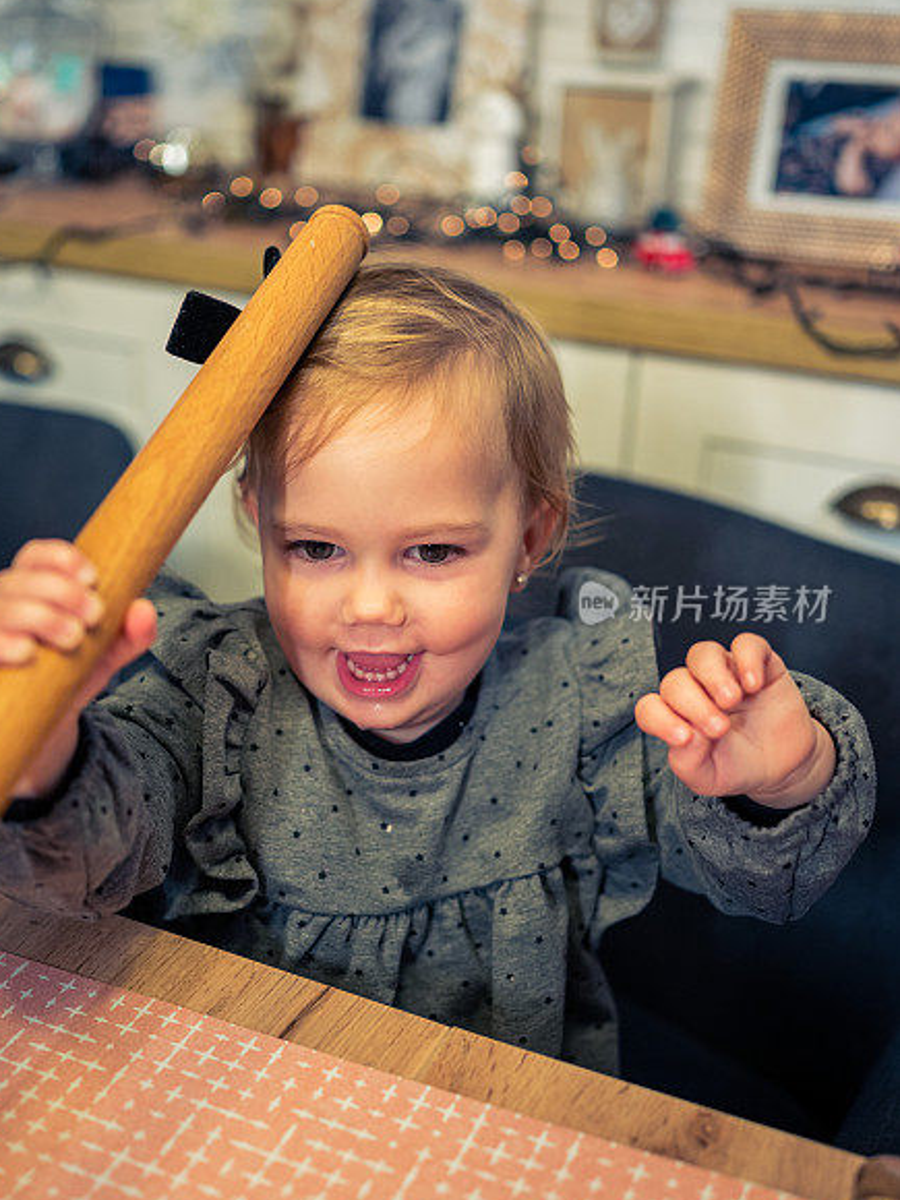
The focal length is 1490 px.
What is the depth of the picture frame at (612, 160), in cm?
189.0
